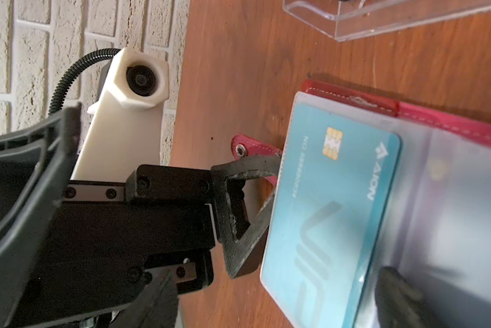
Input: With col = 1 - int(2 * x / width), which index would the teal chip card at (341,156) get, column 0 or column 1?
Output: column 0
Input: Is the teal chip card at (341,156) closer to the image's left edge than to its right edge?
Output: no
